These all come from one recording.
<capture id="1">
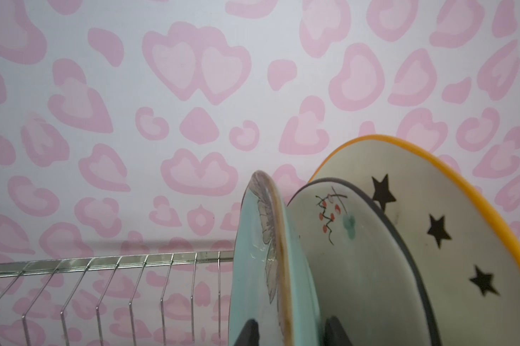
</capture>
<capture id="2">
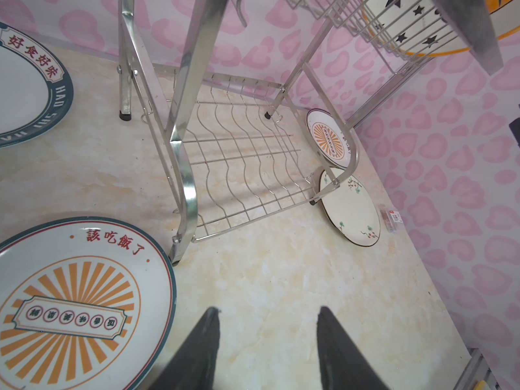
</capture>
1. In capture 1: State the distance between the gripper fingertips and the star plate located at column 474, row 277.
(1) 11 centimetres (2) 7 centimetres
2
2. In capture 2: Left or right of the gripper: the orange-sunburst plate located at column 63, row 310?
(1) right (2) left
2
